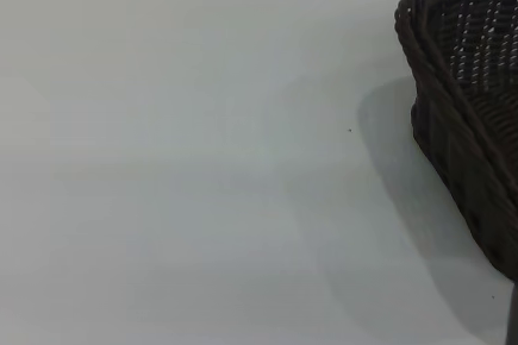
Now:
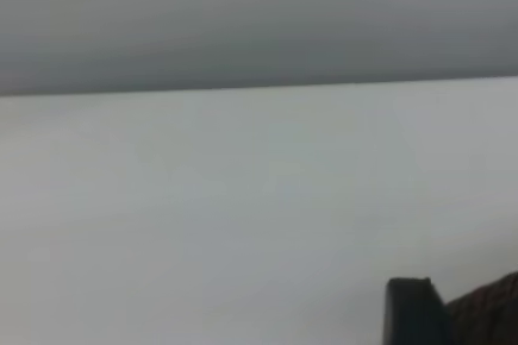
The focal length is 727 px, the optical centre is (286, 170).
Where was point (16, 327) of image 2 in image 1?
[13, 11]
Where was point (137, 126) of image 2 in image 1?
out of view
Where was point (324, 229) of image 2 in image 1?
out of view
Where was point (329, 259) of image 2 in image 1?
out of view
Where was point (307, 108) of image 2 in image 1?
out of view
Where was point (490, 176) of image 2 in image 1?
out of view
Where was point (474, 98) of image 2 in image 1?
out of view
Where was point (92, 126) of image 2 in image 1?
out of view
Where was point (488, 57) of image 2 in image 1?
out of view
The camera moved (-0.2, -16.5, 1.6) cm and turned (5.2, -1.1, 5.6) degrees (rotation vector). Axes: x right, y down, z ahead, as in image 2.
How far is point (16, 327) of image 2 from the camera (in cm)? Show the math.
In image 1: (13, 11)
Lens distortion: small
With the camera's turn undone = (13, 11) rotated by (-5.2, 1.1, -5.6) degrees = (22, 106)
Shift in y = 106 - 327 = -221 px
Pixels from centre = 106 - 170 = -64 px
Depth = (focal length * move down - pixels from centre * move ahead) / shift = (727 * (-16.5) - (-64) * 1.6) / (-221) = (-11995.5 - (-102.4)) / (-221) = -11893.1 / (-221) = 53.8 cm
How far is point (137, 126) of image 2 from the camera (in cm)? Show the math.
In image 1: out of view, so can't triangulate
Depth ≈ 66.0 cm
